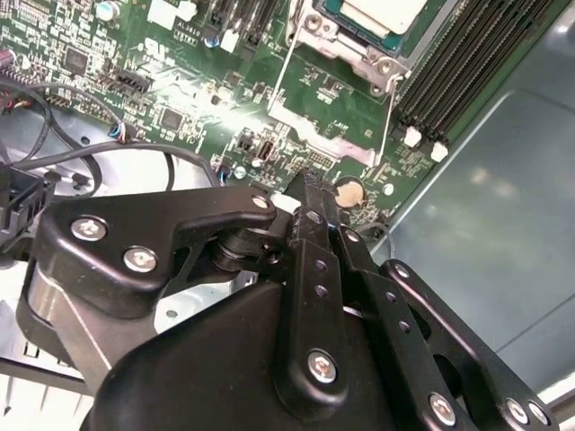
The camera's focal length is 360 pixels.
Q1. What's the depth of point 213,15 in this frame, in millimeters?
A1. 173 millimeters

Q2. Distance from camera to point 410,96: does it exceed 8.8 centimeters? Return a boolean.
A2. true

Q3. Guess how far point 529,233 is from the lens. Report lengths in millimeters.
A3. 155 millimeters

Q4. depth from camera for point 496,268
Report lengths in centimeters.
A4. 16.4 centimeters

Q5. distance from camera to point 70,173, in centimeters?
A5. 25.2 centimeters

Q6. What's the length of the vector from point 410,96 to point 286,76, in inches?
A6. 2.9 inches

